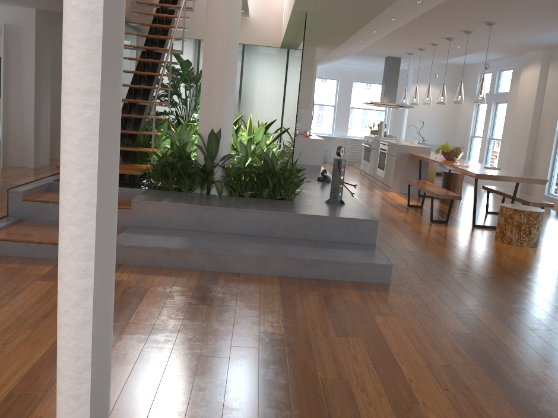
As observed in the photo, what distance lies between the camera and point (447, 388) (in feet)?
8.15

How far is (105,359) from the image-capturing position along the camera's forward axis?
1130 mm

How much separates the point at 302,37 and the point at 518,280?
332cm

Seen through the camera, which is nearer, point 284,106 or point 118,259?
point 118,259

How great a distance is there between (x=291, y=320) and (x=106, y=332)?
2.09 m

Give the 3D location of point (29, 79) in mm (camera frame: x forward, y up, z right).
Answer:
(7882, 1929, -3710)

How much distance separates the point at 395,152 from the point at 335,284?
5.67 meters

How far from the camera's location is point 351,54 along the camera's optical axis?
11.0 m

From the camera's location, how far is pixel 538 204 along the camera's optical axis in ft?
21.3

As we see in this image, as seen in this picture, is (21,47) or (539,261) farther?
(21,47)

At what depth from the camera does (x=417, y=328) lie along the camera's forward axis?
3.17m

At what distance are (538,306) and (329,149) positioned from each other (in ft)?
33.8

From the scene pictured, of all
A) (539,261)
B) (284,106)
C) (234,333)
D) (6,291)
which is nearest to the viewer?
(234,333)

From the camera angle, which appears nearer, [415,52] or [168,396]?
[168,396]

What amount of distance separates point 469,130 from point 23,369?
467 inches

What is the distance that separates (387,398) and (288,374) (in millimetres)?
465

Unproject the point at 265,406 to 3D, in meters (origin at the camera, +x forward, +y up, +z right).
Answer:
(2.21, -0.82, -0.06)

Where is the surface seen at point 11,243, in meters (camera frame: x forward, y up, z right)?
(3.83, -0.25, -1.93)

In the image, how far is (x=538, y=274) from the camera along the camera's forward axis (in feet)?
15.2

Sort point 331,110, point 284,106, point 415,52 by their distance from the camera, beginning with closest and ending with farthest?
point 284,106
point 415,52
point 331,110

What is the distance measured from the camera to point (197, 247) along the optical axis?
3.95 meters

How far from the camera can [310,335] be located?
9.66 feet

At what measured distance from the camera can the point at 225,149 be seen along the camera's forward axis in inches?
198
